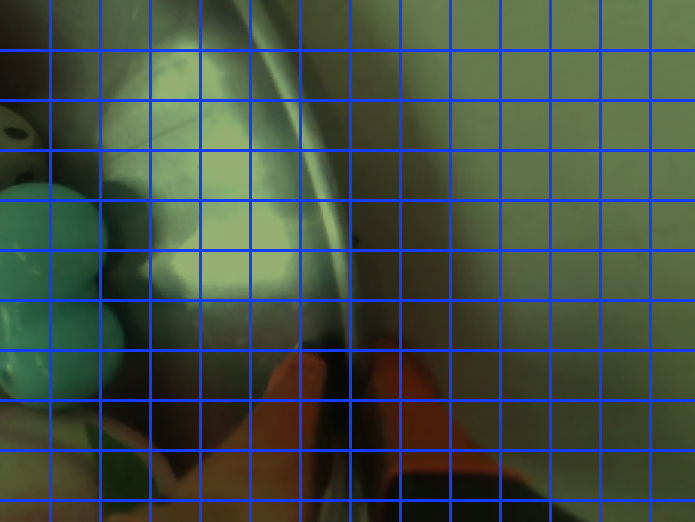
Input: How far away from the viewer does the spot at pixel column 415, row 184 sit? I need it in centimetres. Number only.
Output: 10.9
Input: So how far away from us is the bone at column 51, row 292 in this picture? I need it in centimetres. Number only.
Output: 12.8
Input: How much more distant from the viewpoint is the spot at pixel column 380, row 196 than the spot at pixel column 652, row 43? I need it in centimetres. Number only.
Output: 2.7
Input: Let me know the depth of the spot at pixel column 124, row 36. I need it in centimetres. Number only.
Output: 12.6
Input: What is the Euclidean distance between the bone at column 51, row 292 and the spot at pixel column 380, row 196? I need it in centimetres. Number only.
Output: 7.8
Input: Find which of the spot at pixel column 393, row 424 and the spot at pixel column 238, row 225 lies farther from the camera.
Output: spot at pixel column 238, row 225
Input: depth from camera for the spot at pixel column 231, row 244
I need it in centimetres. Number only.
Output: 12.8
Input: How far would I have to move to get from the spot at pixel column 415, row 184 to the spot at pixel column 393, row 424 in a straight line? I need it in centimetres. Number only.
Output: 4.7
